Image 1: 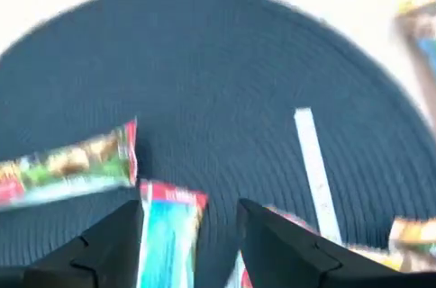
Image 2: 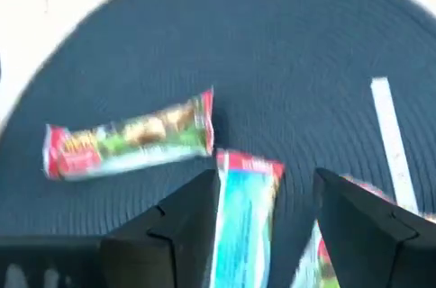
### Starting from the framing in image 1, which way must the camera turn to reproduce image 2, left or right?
left

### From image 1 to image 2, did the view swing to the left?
yes

